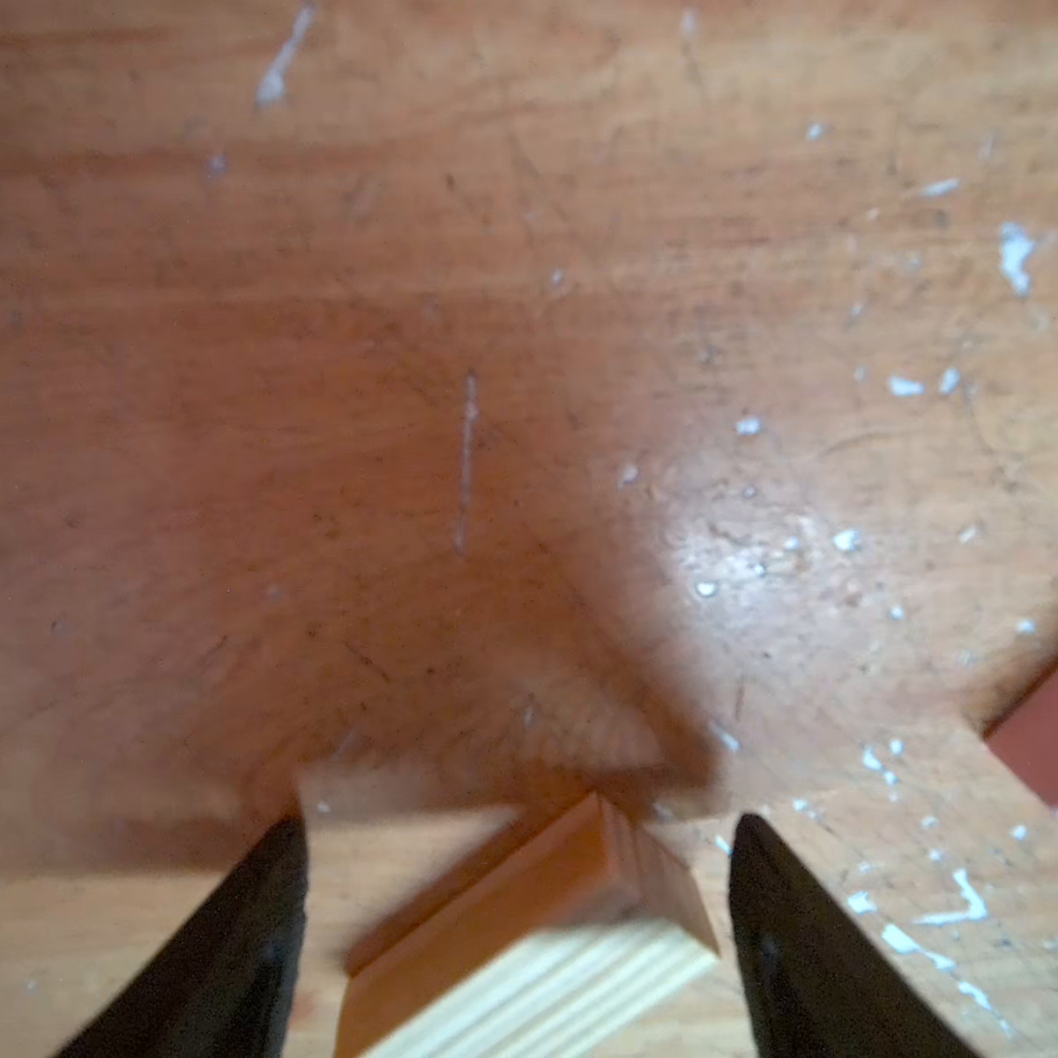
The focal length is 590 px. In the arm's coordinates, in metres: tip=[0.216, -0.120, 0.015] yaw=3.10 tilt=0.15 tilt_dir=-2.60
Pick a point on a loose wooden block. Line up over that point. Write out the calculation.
Loose wooden block: at (532, 924)
Spot straight below the gripper: (518, 847)
Error right in the picture ≈ 0.000 m
Error up in the picture ≈ -0.002 m
Picture right, in the arm's axes = (cos(yaw), sin(yaw)) = (cos(3.10), sin(3.10)) = (-0.999, 0.042)
Picture up, in the arm's axes = (-sin(yaw), cos(yaw)) = (-0.042, -0.999)
Move = error right × picture right + error up × picture up = 0.000 × (-0.999, 0.042) + (-0.002) × (-0.042, -0.999) = (0.000, 0.002) m
Goal = tip + move = (0.216, -0.120) + (0.000, 0.002) = (0.216, -0.118) m
Distance to move = √(0.000² + 0.002²) = 0.002 m
Lined up before moving (within 0.02 m)? 0.002 < 0.02, so yes
